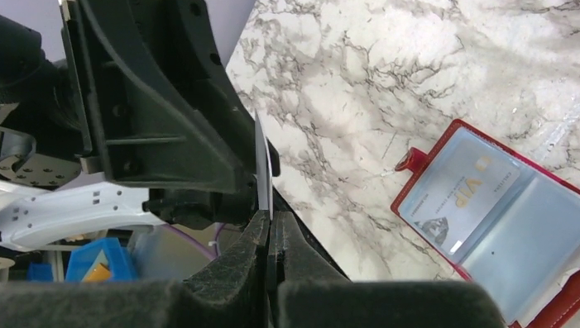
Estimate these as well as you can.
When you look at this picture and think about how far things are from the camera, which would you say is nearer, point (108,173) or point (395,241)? point (108,173)
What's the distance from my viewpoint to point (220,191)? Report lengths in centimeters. approximately 16.3 cm
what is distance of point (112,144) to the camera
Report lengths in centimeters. approximately 17.9 cm
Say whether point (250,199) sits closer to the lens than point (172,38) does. no
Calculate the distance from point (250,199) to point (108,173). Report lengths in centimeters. approximately 31.4 cm
